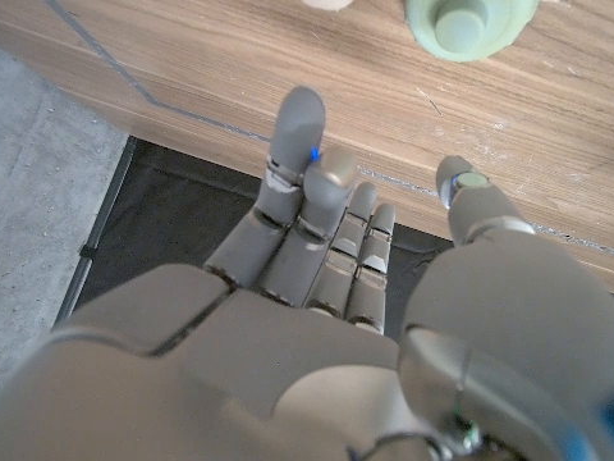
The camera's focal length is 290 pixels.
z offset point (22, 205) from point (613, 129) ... 40.3 centimetres
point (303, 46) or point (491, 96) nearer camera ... point (491, 96)
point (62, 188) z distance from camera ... 65.0 centimetres
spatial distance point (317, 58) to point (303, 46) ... 1.4 centimetres
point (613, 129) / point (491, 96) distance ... 9.1 centimetres
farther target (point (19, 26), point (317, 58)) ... point (19, 26)
